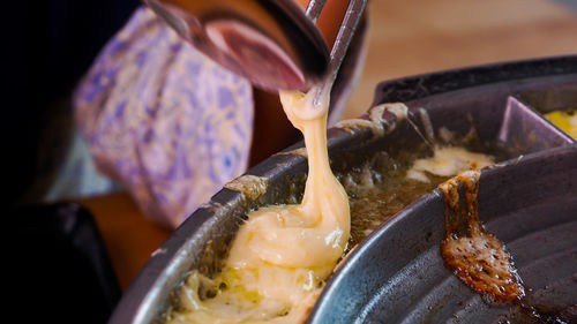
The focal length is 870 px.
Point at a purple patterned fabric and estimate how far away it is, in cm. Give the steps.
Pixel: (164, 119)
Edges: (120, 31), (205, 200)
Size in the image = sqrt((205 - 120)**2 + (200 - 31)**2) = 189 px
Real size ~ 13.5 cm
Distance from the camera = focal length * real size / size in the image = 870 * 13.5 / 189 = 62.1 cm
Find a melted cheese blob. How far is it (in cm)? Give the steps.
Pixel: (448, 163)
Edges: (407, 171), (491, 157)
Size in the image = sqrt((491 - 407)**2 + (171 - 157)**2) = 85 px
Real size ~ 3.8 cm
Distance from the camera = focal length * real size / size in the image = 870 * 3.8 / 85 = 38.9 cm
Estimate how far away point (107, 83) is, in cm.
64.9
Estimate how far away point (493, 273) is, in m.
0.343
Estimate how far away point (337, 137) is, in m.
0.363
